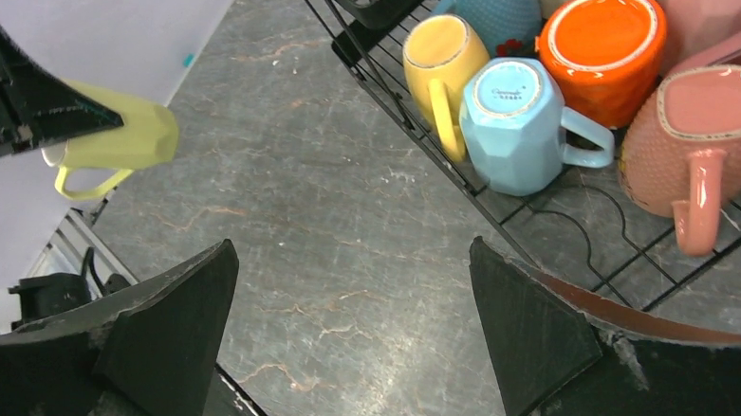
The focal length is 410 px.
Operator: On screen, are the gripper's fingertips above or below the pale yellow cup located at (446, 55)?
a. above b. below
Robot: b. below
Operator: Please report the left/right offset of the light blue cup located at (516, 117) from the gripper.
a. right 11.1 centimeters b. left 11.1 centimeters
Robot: a. right 11.1 centimeters
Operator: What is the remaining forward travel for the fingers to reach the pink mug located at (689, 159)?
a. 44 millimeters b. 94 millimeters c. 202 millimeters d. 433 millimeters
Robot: b. 94 millimeters
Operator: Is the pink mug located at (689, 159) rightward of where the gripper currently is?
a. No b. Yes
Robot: b. Yes
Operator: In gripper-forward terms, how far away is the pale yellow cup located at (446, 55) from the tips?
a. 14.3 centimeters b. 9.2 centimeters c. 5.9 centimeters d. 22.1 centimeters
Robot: d. 22.1 centimeters
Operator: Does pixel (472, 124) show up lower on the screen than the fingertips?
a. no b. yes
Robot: a. no
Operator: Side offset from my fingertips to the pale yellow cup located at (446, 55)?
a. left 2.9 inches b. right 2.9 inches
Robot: b. right 2.9 inches
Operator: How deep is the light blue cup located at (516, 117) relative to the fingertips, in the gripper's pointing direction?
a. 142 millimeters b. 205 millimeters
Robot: a. 142 millimeters
